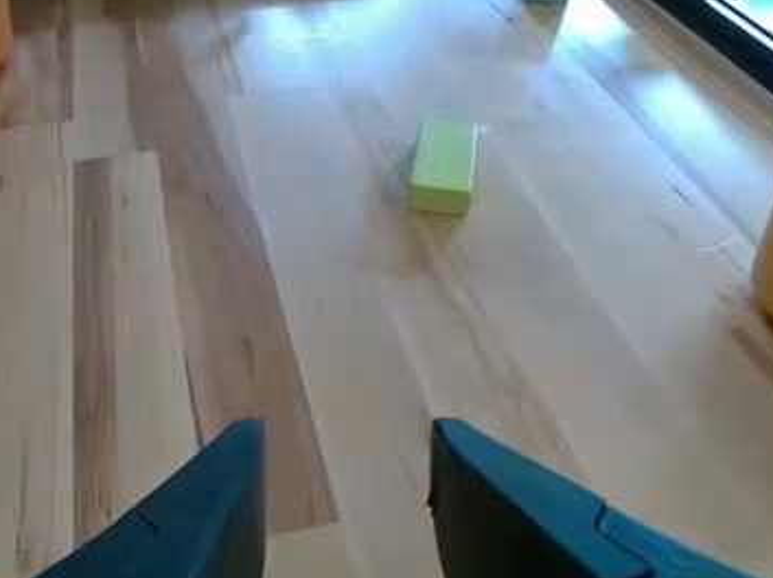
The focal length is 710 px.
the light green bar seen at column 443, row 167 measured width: 29 millimetres.
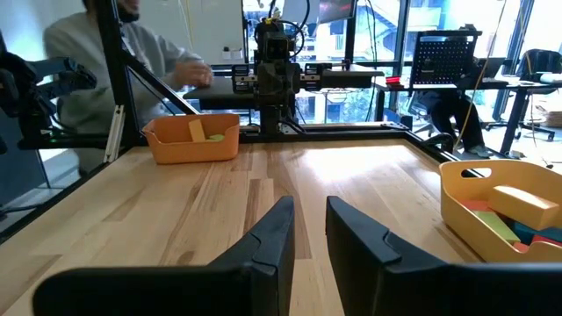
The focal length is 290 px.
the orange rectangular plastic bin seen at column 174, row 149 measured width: 185 millimetres.
